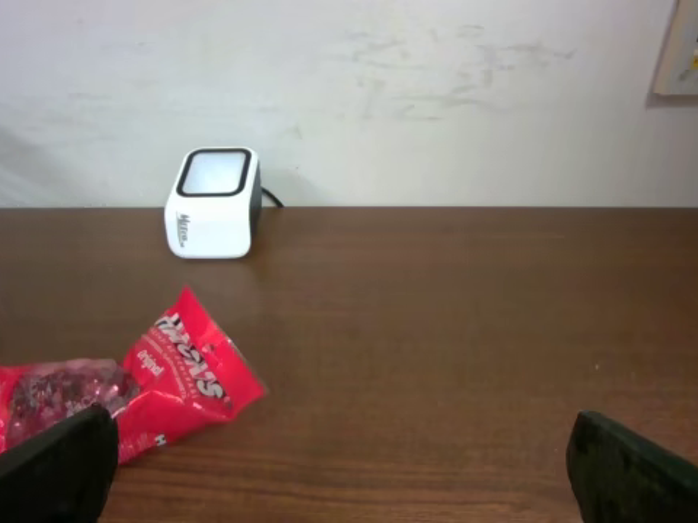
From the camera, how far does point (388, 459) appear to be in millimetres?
287

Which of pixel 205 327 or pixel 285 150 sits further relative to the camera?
pixel 285 150

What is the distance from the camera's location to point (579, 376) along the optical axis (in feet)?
1.14

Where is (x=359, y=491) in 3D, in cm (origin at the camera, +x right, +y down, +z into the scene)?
(0.6, 13.1, 26.8)

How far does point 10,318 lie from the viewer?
417 millimetres

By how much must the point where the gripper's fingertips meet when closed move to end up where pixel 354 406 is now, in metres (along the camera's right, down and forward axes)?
(0.005, 0.065, 0.230)

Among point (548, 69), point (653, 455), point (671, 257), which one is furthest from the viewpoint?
point (548, 69)

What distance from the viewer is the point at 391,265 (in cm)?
49.2

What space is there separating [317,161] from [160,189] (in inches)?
8.57

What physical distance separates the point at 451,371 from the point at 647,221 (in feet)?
1.27

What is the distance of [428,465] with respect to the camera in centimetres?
28.3

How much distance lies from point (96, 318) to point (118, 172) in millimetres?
278

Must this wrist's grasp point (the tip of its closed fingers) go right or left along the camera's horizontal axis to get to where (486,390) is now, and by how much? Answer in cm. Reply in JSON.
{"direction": "right", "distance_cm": 9.9}

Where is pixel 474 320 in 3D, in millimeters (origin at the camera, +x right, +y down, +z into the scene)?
(108, 51, 409)

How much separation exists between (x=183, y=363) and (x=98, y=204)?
43.9 centimetres

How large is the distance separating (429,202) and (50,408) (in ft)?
1.57

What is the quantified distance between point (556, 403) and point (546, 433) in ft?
0.10

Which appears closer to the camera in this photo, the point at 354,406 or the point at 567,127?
the point at 354,406

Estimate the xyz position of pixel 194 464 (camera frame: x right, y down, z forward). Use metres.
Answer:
(-0.094, 0.124, 0.285)

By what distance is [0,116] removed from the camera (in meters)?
0.59

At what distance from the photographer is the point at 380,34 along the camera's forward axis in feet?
1.73

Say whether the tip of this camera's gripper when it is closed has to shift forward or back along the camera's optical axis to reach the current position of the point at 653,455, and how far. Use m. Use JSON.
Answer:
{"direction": "back", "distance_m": 0.022}

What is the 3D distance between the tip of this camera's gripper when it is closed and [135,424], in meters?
0.23

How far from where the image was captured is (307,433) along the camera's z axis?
0.30 meters

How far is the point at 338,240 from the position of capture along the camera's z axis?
1.784 feet

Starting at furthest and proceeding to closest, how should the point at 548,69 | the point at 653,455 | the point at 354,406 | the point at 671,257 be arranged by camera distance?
the point at 548,69 → the point at 671,257 → the point at 354,406 → the point at 653,455

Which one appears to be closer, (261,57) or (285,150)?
(261,57)
